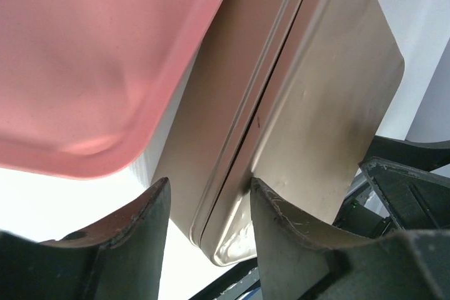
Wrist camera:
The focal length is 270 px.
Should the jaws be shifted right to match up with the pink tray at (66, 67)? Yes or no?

no

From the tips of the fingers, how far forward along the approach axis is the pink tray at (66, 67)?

33 millimeters

